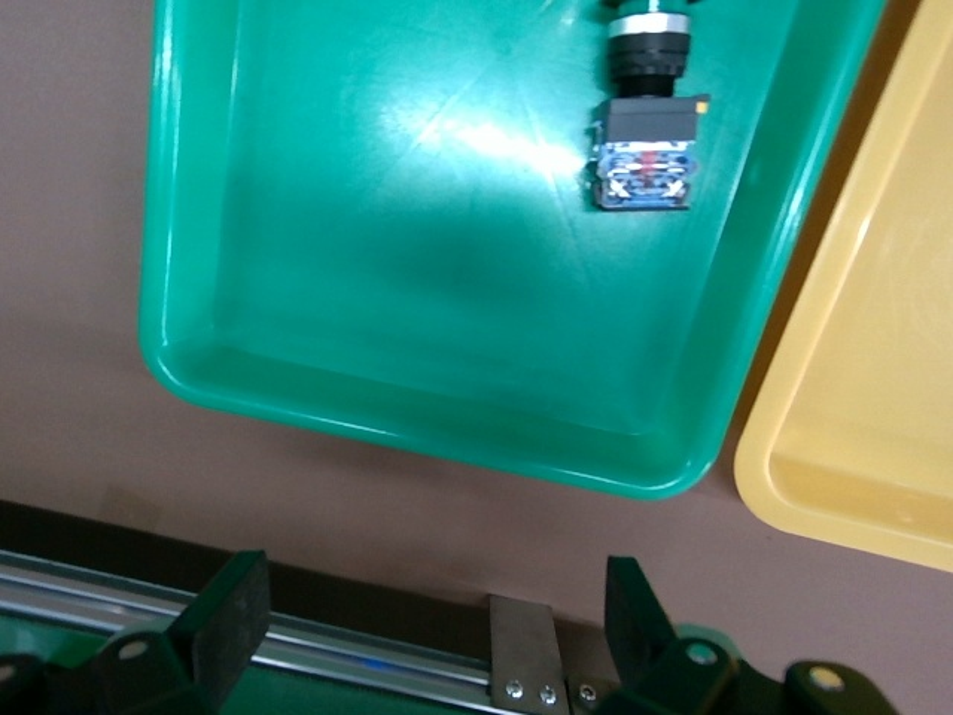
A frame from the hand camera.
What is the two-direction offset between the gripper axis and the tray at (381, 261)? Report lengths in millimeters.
It's 31 mm left and 92 mm up.
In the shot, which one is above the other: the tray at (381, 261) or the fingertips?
The tray at (381, 261) appears above the fingertips in the shot.
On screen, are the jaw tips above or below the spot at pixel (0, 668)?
In the image, the jaw tips are above the spot at pixel (0, 668).
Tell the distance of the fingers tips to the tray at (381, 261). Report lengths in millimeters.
About 139 mm straight-line.
